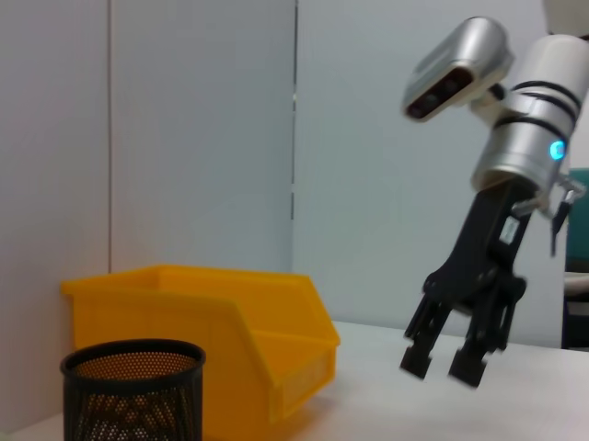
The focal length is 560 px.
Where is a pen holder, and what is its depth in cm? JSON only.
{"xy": [133, 390], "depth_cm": 29.5}
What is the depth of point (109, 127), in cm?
54.9
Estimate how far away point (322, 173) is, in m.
0.882
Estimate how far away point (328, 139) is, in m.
0.875
